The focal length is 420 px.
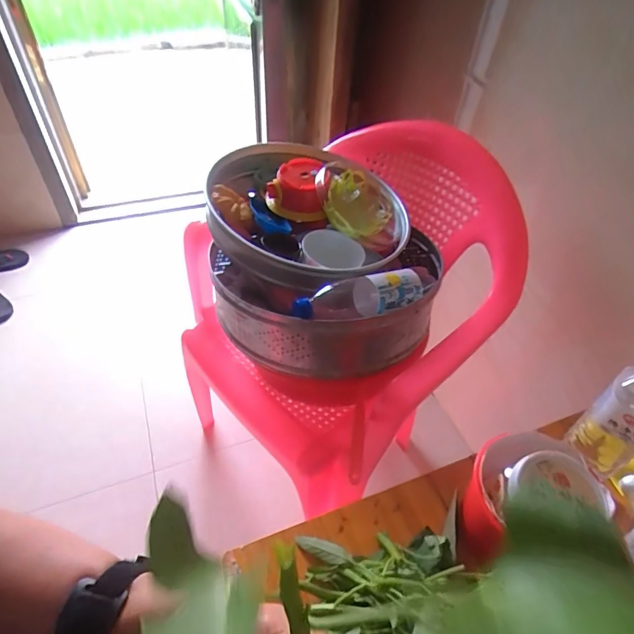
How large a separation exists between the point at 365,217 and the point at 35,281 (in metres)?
1.243

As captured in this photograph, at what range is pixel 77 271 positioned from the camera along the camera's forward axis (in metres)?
1.439

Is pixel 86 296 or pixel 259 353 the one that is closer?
pixel 259 353

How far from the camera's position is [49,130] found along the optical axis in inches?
64.55

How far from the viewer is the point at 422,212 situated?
2.672ft

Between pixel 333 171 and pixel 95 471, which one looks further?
pixel 95 471

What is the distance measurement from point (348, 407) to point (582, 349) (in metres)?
0.554

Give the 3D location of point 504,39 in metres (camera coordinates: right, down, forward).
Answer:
(0.990, -1.469, 2.242)

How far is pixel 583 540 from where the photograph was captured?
0.428 ft

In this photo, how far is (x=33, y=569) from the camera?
297 mm

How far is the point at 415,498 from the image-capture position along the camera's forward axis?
508 millimetres

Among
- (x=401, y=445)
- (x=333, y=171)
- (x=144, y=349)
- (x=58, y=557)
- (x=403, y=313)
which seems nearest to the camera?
(x=58, y=557)

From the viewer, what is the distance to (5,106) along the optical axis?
143.5 centimetres

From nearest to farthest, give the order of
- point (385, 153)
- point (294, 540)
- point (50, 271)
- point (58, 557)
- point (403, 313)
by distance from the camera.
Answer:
1. point (58, 557)
2. point (294, 540)
3. point (403, 313)
4. point (385, 153)
5. point (50, 271)

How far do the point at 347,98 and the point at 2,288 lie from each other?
1.262 meters

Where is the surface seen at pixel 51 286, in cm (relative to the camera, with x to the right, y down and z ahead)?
(-89.3, -10.2, 142.4)

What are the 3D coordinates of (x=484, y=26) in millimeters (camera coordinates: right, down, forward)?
(879, -1525, 2228)

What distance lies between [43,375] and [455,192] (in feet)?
4.156

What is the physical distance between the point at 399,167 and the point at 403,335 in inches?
15.06

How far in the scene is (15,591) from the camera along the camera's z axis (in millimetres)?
292

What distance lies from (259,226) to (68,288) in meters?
1.028

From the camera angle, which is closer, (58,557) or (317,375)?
(58,557)

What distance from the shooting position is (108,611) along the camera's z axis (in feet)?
0.923
